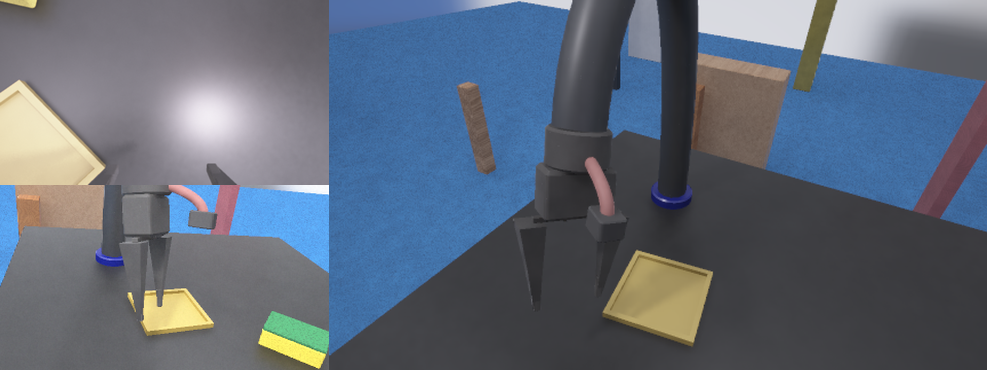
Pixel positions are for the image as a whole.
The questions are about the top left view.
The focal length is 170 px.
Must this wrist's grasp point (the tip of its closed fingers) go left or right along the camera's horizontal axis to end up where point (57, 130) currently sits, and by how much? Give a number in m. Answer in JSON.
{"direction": "left", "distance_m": 0.122}

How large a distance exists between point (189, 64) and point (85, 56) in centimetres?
14.4

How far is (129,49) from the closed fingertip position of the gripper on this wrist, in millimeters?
160

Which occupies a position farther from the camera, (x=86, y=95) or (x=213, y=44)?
(x=213, y=44)

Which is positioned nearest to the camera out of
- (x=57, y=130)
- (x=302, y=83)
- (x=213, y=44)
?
(x=57, y=130)

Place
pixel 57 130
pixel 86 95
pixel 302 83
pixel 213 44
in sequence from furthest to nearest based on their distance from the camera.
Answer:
1. pixel 302 83
2. pixel 213 44
3. pixel 86 95
4. pixel 57 130

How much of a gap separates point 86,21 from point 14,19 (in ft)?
0.270

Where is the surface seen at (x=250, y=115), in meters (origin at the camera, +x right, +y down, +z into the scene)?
(0.137, 0.036, 0.267)

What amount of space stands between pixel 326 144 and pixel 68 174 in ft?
1.349

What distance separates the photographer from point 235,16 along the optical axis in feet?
0.915

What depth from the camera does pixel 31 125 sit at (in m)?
0.195

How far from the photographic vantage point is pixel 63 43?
21.4 cm

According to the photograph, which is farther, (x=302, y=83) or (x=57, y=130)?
(x=302, y=83)

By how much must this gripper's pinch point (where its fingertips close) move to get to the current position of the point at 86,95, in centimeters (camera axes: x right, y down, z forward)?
(-9.7, -5.8, 7.5)

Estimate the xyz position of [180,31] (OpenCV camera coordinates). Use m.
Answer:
(0.024, -0.092, 0.253)

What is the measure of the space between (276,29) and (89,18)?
305mm

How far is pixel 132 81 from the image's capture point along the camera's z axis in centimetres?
22.9

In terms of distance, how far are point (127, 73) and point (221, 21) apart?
0.567 ft

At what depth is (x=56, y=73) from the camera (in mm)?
209

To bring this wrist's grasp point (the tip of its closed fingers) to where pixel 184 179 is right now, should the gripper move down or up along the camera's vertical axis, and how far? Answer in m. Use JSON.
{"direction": "down", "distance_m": 0.058}

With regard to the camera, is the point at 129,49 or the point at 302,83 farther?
the point at 302,83

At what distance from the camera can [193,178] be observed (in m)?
0.235

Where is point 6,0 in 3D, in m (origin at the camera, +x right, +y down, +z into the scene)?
(-0.187, -0.109, 0.198)

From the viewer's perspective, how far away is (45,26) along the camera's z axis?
211 millimetres

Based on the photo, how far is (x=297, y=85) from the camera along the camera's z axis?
0.294 metres

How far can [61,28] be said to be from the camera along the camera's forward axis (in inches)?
8.49

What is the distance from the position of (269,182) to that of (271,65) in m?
0.189
